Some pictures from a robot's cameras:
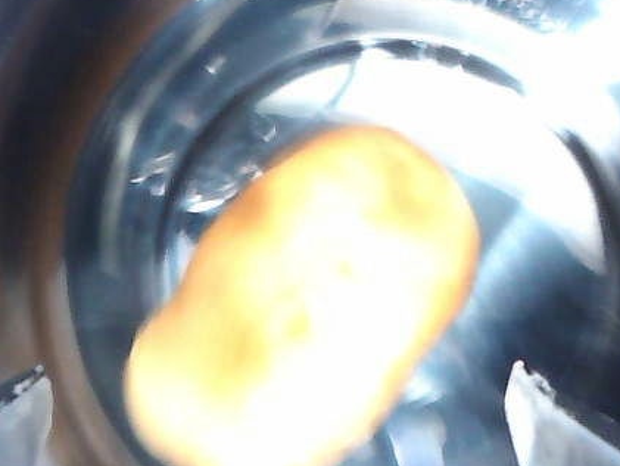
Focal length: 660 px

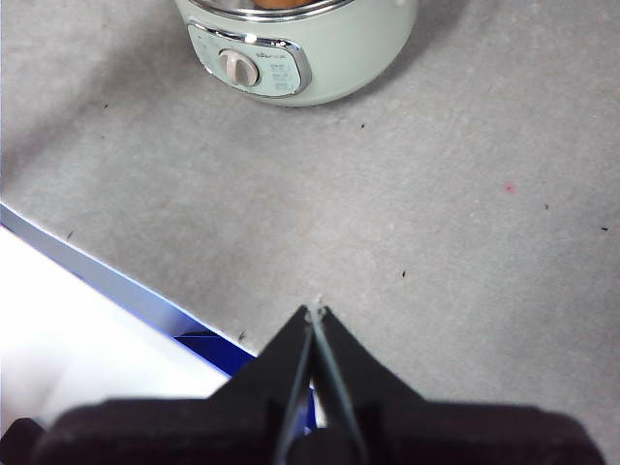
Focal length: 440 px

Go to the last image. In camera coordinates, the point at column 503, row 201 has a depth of 419 millimetres.
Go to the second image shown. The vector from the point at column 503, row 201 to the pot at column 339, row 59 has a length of 205 millimetres.
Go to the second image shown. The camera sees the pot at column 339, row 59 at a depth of 400 millimetres.
